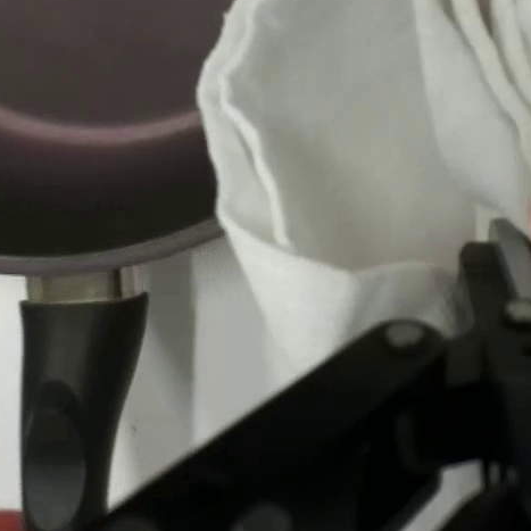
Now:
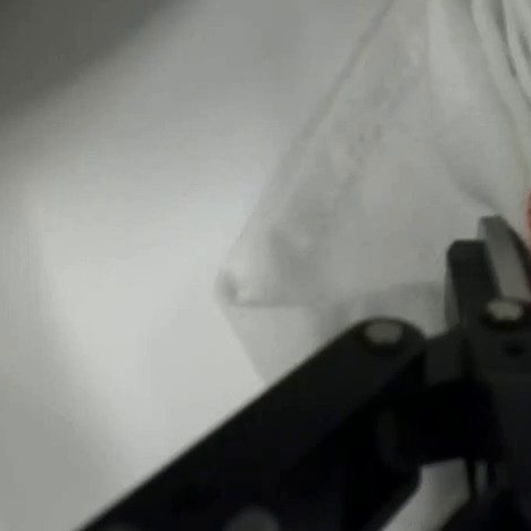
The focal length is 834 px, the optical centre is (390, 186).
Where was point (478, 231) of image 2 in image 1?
moved
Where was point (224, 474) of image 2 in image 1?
on the gripper
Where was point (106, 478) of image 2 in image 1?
hidden
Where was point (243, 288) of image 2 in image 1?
hidden
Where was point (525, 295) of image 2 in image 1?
on the gripper
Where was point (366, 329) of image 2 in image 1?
on the gripper
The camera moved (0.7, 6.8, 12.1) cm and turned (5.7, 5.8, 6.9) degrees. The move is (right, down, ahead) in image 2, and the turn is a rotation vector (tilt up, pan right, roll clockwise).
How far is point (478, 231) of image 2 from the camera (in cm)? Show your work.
Match in image 1: it moved, so can't triangulate
Depth: about 16.8 cm
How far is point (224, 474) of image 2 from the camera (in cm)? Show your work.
Match in image 1: it moves with the camera, so can't triangulate
Depth: about 9.2 cm
